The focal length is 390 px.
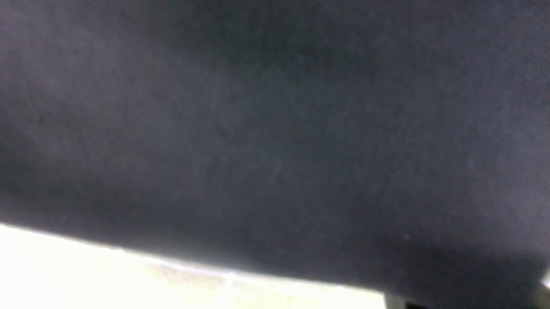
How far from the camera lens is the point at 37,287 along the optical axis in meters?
0.18

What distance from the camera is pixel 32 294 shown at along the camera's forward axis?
0.602 ft

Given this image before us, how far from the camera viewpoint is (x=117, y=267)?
16.9 centimetres

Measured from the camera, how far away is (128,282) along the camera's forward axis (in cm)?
17.5

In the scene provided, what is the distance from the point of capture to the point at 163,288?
0.18 meters

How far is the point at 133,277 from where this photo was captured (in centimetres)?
17.2
